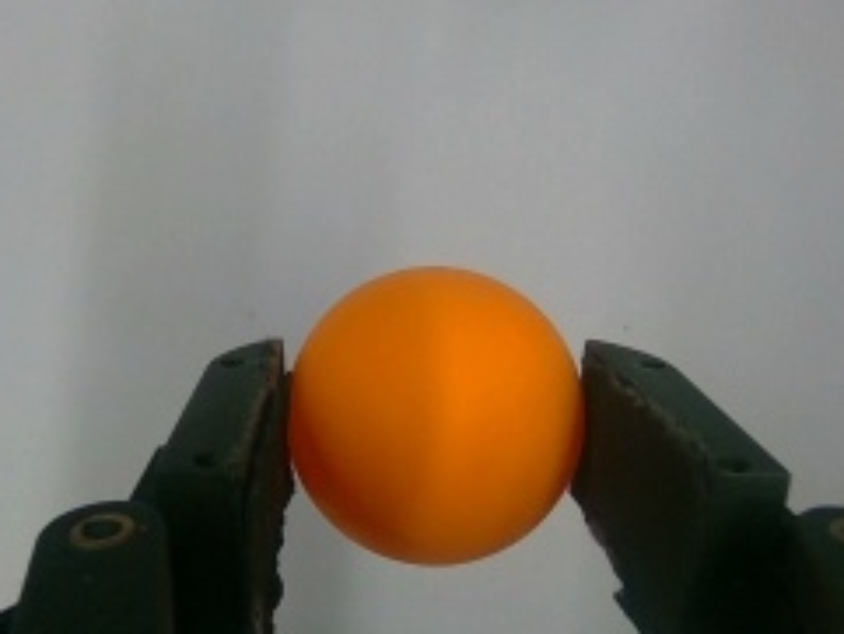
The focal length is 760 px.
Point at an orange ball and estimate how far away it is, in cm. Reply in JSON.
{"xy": [436, 401], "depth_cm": 7.9}
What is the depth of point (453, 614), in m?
0.25
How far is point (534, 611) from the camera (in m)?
0.25
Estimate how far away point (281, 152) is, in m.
0.27
